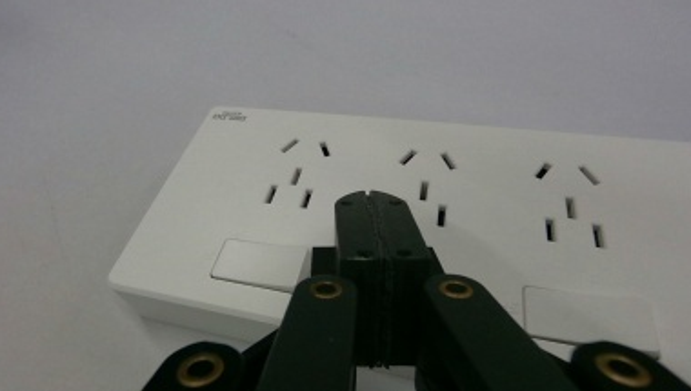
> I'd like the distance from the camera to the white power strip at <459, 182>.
approximately 13.0 centimetres
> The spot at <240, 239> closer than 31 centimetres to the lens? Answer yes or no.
yes
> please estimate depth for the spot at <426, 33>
approximately 23.0 centimetres
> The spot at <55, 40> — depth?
approximately 26.8 centimetres
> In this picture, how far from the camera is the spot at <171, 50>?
approximately 24.5 centimetres
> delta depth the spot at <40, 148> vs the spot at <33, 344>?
approximately 6.5 centimetres
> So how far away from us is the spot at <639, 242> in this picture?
approximately 11.2 centimetres
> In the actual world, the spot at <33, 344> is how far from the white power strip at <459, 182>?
approximately 15.6 centimetres
